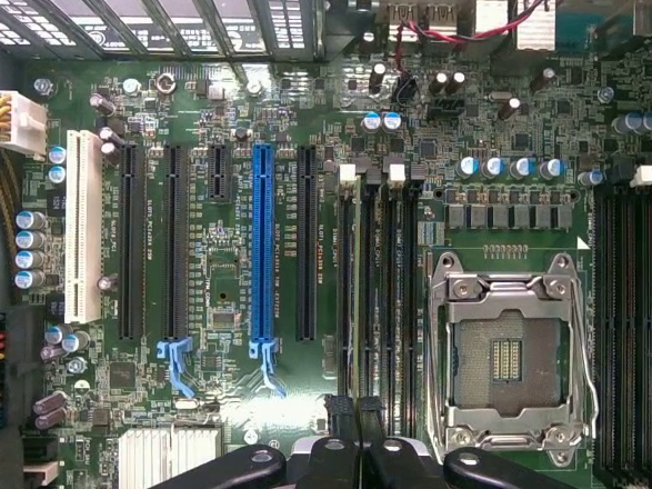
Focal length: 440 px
The estimated depth of the board @ <444, 119> from the camera is 0.212 meters.
From where the picture was taken, the socket @ <510, 360> is about 0.207 meters away.
In camera coordinates, the surface at <14, 433> has a depth of 0.182 meters.
Seen from the camera, the surface at <292, 428> lies at a depth of 0.209 meters.
Looking through the camera, the surface at <409, 307> is about 0.208 meters away.
Judging by eye, the surface at <247, 170> is 0.211 meters from the camera.
